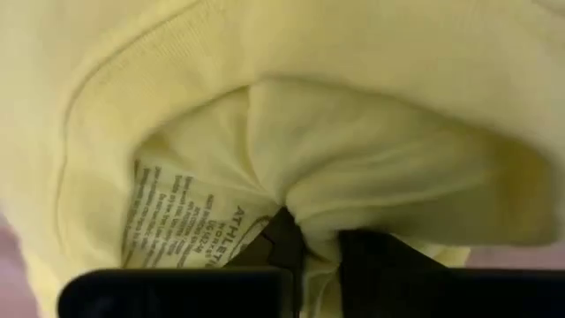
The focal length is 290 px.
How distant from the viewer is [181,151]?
9.8 cm

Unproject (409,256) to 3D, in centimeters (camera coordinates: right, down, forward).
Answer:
(2.8, 2.1, 6.2)

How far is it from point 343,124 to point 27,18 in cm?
11.1

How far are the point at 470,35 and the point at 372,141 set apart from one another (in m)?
0.038

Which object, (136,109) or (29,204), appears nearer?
(136,109)

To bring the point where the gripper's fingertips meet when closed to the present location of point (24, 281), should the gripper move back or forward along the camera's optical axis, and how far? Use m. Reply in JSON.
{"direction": "forward", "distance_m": 0.029}

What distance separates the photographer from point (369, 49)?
82mm

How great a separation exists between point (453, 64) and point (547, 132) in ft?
0.112

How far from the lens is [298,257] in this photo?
0.216 ft

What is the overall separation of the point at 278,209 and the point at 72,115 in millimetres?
80

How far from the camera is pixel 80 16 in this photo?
9.1cm

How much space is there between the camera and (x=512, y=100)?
3.17 inches

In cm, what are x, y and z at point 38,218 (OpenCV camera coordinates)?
(-10.1, 2.4, 11.6)

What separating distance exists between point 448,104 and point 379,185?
0.031 meters

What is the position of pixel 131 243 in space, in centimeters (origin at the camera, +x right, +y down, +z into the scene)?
(-5.7, 3.1, 10.7)

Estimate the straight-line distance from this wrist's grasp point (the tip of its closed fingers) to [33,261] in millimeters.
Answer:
125

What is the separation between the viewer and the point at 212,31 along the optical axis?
0.286ft

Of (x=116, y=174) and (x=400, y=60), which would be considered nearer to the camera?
(x=400, y=60)

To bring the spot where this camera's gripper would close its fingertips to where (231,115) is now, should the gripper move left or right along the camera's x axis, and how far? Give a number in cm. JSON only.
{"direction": "left", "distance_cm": 2.7}

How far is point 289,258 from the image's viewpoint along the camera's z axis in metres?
0.062

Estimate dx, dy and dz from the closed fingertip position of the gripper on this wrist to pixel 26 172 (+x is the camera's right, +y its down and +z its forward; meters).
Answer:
(-0.112, -0.014, 0.002)

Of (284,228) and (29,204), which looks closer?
(284,228)

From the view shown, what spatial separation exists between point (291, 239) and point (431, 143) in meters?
0.051

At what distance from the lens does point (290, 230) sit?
77mm

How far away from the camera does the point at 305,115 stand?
8.7cm
